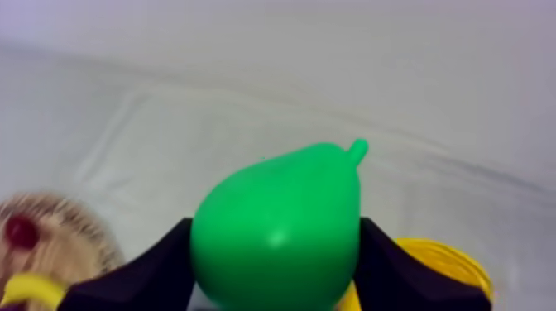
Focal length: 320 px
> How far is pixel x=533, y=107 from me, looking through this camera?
411 millimeters.
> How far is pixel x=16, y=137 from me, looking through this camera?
376 millimeters.
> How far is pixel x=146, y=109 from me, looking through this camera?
446 millimeters.
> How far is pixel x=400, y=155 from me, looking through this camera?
493 millimeters.
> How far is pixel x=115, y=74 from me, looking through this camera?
469 millimeters.
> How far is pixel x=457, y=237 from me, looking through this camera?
436 millimeters.
